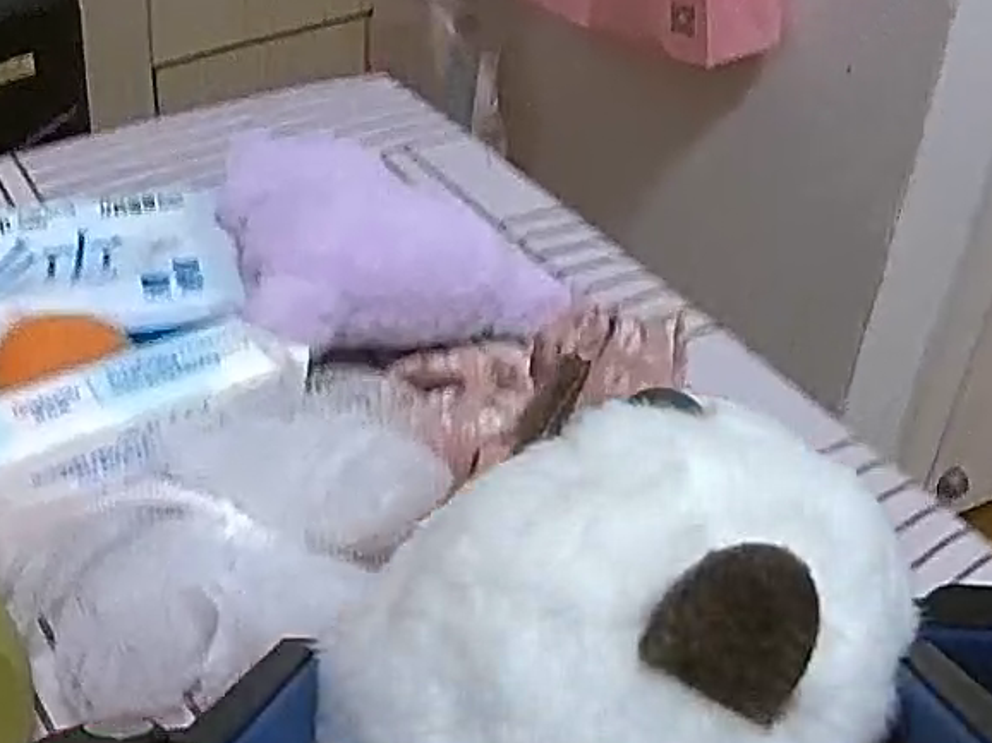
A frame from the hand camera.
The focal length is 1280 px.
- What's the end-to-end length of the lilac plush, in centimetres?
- around 9.4 centimetres
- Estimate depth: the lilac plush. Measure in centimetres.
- around 33.3 centimetres
